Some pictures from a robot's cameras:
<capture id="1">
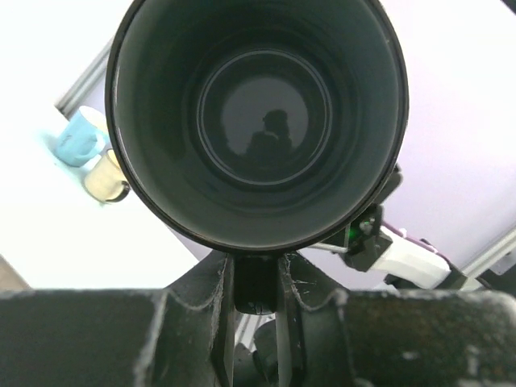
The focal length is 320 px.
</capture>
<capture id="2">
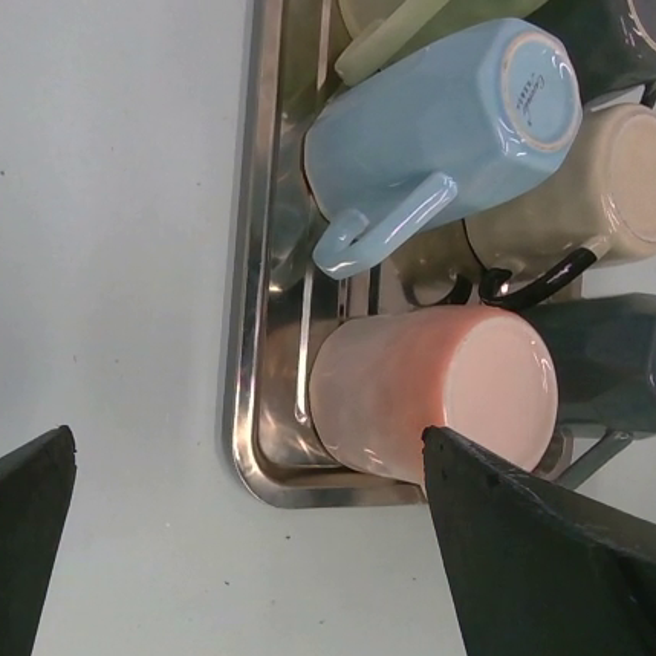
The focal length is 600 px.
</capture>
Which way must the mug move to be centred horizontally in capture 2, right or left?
left
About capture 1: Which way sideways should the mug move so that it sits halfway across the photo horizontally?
right
